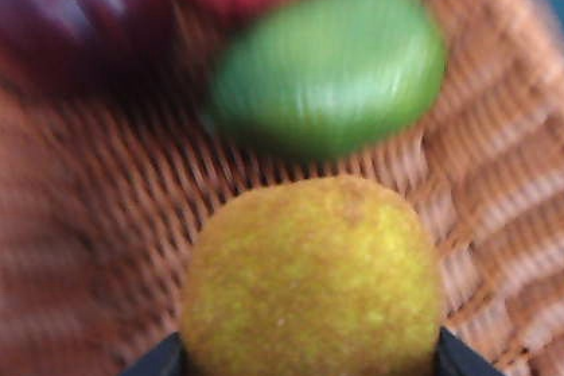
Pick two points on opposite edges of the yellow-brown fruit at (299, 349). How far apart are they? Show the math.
Actual size ≈ 4.5 cm
Edge pixels: (186, 349), (435, 349)
Apparent size = 435 - 186 = 249 px
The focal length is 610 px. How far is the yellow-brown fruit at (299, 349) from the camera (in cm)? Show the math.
Distance = focal length × actual size / apparent size = 610 × 4.5 / 249 = 11.0 cm
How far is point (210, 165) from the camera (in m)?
0.224
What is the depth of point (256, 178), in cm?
22.5
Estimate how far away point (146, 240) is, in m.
0.213
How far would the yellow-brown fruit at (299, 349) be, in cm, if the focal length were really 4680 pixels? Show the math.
Distance = focal length × actual size / apparent size = 4680 × 4.5 / 249 = 84.6 cm
